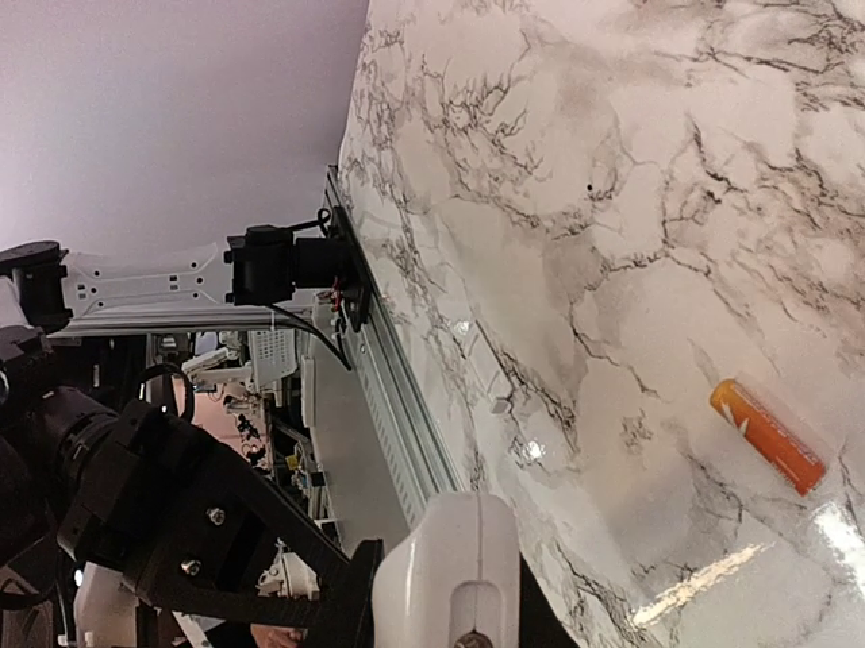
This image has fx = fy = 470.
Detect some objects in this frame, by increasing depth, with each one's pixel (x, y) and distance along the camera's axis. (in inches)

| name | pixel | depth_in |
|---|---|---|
| orange battery | [735, 404] | 4.4 |
| white plastic basket | [273, 353] | 43.1 |

